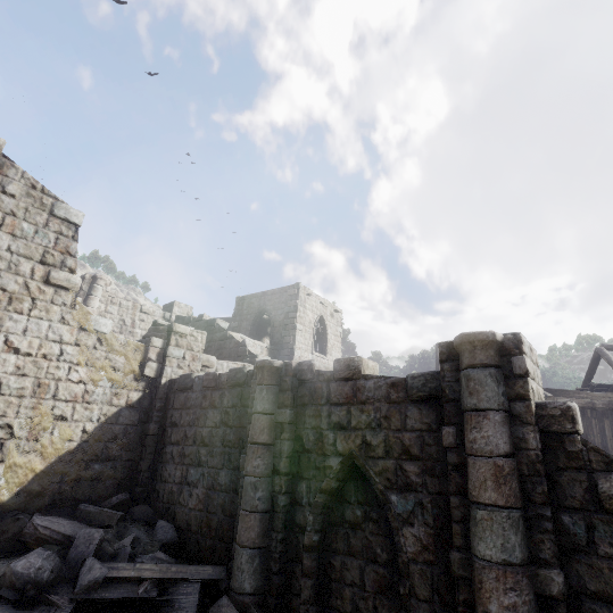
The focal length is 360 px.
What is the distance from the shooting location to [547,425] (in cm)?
498

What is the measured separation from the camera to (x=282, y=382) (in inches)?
324

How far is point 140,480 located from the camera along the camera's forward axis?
414 inches

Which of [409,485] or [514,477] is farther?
[409,485]

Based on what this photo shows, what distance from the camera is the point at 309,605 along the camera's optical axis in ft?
21.5

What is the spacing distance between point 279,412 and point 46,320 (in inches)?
261

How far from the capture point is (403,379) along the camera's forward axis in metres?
6.65

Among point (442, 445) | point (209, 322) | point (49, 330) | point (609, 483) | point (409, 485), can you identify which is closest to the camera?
point (609, 483)

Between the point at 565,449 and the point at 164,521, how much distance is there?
350 inches

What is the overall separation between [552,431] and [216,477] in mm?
7285

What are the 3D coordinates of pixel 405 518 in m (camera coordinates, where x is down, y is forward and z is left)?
(3.44, 5.90, -1.63)

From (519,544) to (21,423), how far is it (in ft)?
34.0

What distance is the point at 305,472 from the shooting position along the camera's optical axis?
24.3 ft

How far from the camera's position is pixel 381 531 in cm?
635

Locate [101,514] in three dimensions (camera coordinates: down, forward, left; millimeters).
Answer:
(4818, 8807, 4695)

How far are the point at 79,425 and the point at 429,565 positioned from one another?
8969 mm

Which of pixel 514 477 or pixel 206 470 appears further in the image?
pixel 206 470

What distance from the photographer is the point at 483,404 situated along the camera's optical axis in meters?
5.17

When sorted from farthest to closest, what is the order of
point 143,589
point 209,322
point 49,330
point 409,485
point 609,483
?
1. point 209,322
2. point 49,330
3. point 143,589
4. point 409,485
5. point 609,483

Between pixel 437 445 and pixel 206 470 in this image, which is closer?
pixel 437 445

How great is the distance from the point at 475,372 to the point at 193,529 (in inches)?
301

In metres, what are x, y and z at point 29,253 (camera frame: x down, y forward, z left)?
(-1.37, 9.73, 7.07)

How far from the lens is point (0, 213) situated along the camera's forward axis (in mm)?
9427
